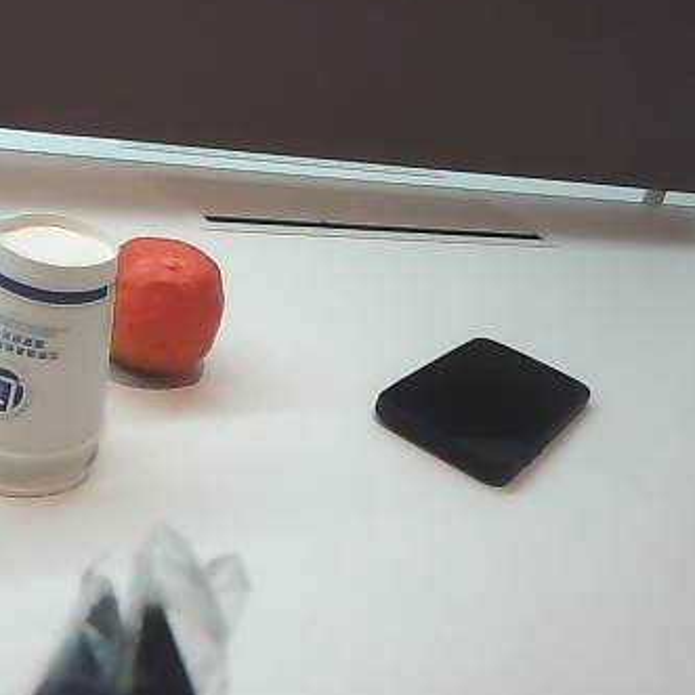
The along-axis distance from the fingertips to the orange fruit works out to thirty-four centimetres.
